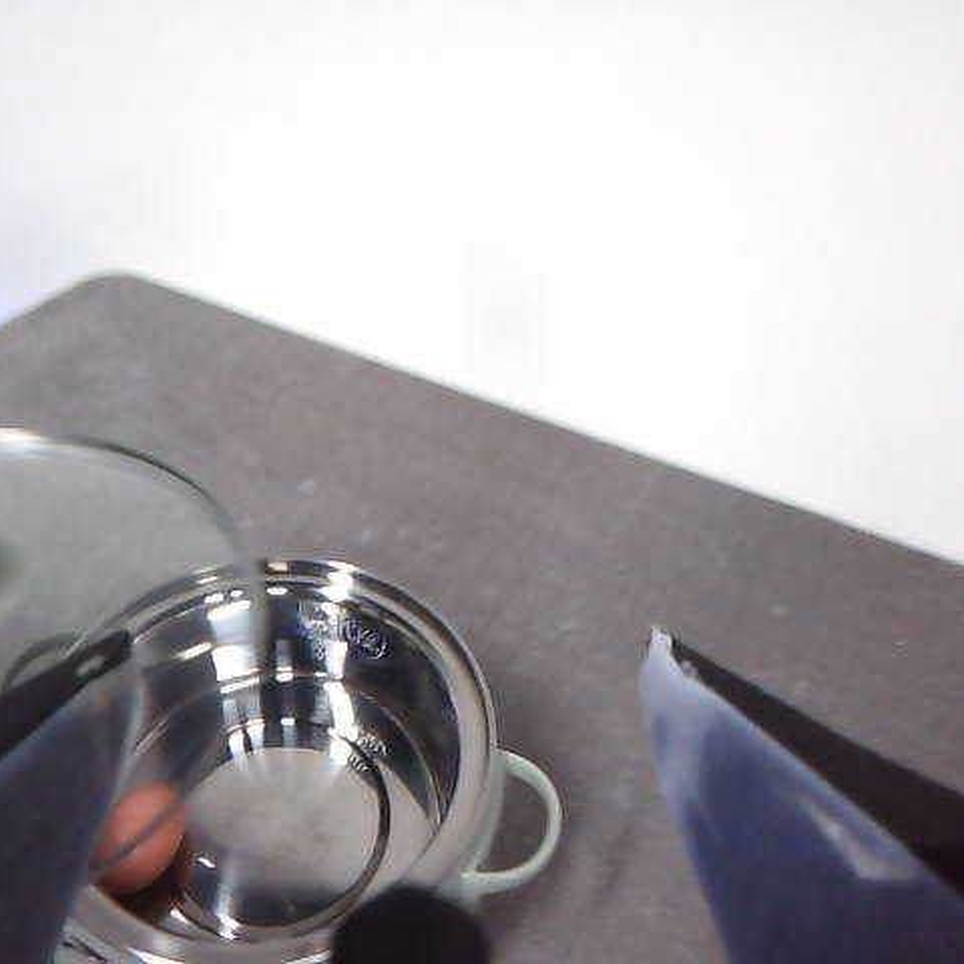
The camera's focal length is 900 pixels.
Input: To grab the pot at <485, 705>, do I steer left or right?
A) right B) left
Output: A
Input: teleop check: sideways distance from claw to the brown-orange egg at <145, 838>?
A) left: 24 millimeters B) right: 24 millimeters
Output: A
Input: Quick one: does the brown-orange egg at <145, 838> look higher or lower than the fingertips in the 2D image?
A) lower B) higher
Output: A
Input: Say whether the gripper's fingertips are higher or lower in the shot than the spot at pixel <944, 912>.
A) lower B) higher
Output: B
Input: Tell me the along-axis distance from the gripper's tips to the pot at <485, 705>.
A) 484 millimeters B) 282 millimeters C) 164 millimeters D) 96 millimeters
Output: B
